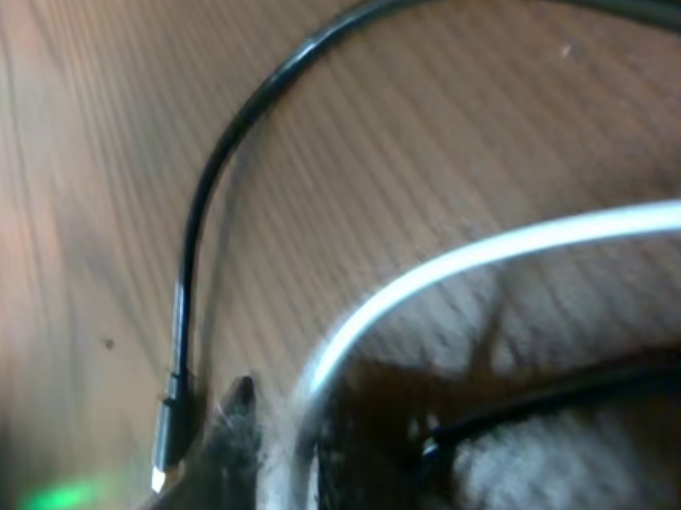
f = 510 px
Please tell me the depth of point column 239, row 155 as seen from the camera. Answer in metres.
0.122 m.
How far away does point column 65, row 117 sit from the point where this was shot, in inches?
7.9 in.
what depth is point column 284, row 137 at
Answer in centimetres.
11.2 cm.
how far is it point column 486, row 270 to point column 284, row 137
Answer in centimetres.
5.4 cm.
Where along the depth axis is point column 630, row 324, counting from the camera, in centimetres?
6.9 cm.
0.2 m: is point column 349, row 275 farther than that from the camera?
No.
